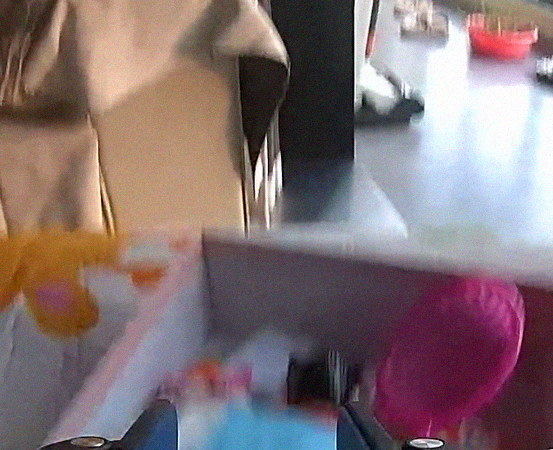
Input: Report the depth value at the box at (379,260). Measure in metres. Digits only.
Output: 0.308
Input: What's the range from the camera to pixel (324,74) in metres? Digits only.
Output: 1.495
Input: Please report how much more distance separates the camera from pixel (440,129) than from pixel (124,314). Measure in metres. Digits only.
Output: 1.533
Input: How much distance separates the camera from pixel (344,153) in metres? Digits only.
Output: 1.625
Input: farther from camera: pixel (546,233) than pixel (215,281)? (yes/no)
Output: Yes.
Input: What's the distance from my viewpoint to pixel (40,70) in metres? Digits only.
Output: 0.821
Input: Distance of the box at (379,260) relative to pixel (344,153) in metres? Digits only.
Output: 1.339
